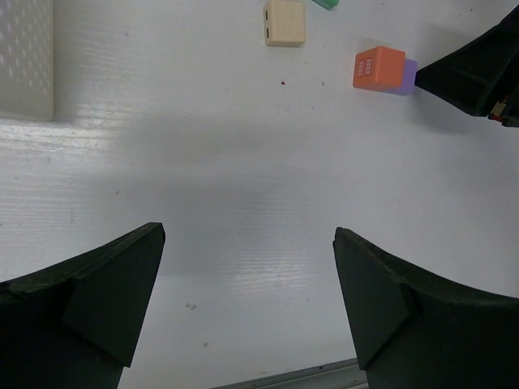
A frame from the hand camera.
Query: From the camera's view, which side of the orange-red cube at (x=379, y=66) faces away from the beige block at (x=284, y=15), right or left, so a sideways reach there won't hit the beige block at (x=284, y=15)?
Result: right
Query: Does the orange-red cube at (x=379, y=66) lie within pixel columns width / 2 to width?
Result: yes
